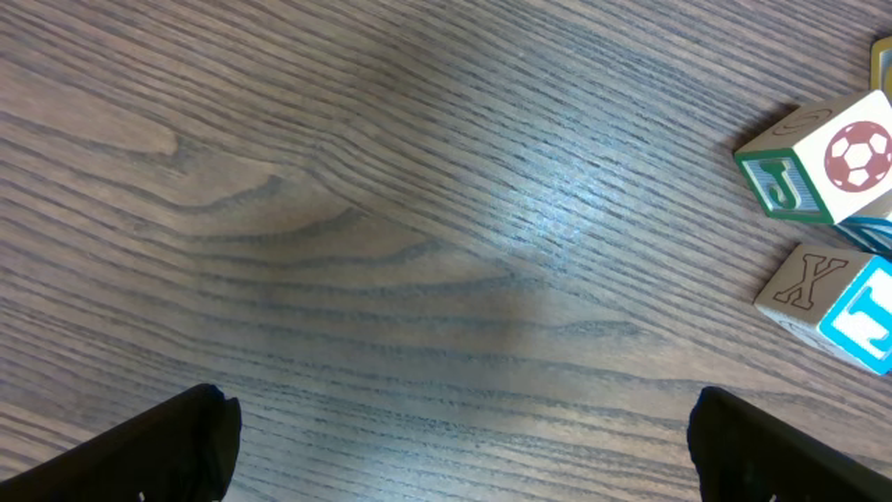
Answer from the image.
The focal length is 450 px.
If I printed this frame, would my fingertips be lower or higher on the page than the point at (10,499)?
The fingertips are higher in the frame.

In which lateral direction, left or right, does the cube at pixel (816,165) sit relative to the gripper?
Right, I think.

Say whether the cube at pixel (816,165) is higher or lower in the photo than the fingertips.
The cube at pixel (816,165) is higher in the photo.

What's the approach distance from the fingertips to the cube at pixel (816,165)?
Estimated 6.4 cm.

